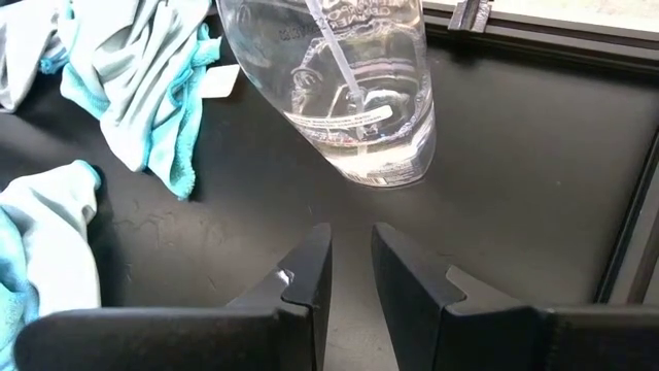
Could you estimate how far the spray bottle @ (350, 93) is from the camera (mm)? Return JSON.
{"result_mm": 140}
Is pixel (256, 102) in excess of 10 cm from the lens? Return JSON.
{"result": true}
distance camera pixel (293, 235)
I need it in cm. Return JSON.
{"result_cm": 27.3}
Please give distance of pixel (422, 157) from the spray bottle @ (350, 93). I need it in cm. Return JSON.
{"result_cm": 9.6}
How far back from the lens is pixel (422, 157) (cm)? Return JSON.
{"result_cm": 21.8}
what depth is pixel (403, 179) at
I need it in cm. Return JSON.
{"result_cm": 23.6}
